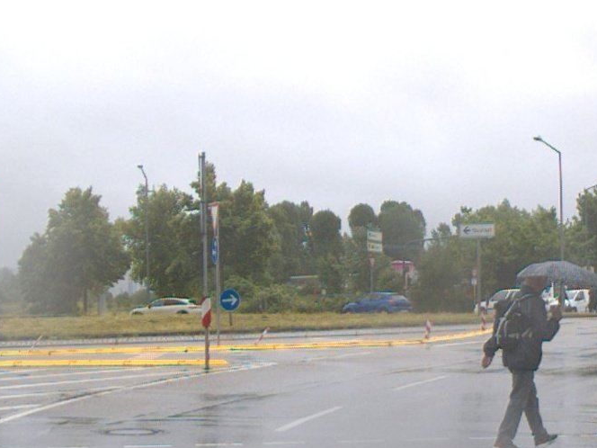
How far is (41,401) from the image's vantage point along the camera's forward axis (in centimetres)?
1953

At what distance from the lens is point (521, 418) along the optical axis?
45.2ft

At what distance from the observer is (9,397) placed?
20238 millimetres

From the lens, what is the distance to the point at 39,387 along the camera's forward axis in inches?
874

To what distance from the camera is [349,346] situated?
33837mm

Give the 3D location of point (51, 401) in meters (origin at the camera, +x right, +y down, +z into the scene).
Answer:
(-3.29, 2.26, 19.62)

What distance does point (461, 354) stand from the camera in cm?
4304

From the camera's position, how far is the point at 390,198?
168ft

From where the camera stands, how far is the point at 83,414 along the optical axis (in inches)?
710

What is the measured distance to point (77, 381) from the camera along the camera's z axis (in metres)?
23.1
